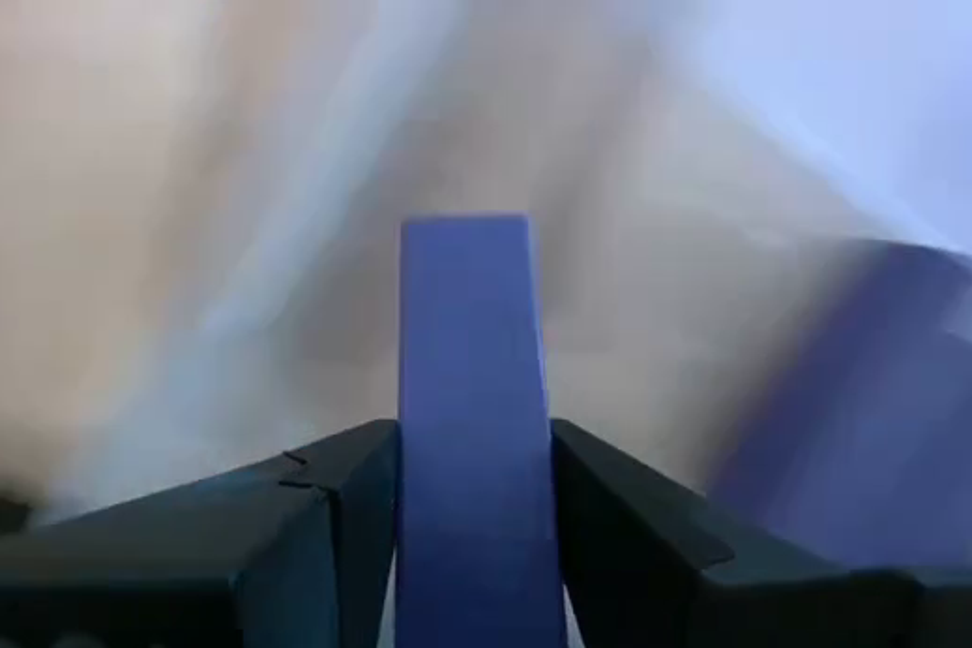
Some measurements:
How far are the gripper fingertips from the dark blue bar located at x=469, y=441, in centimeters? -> 1.5
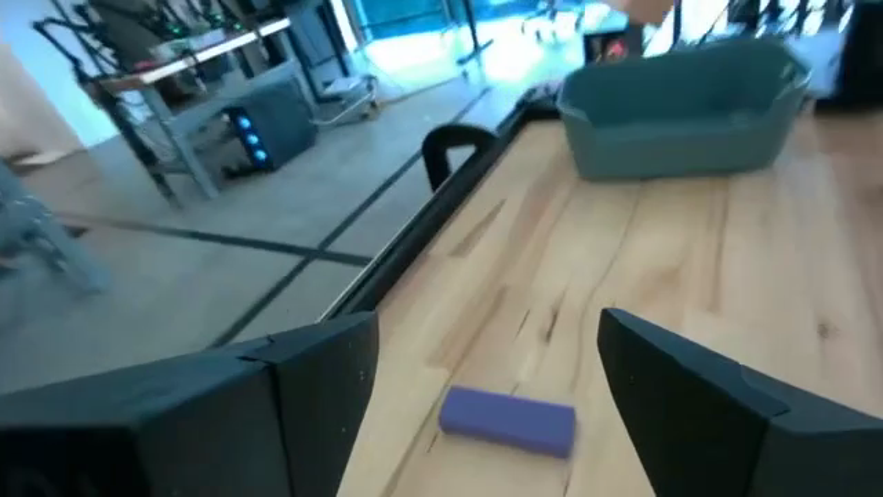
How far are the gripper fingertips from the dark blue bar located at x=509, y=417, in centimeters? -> 16.1
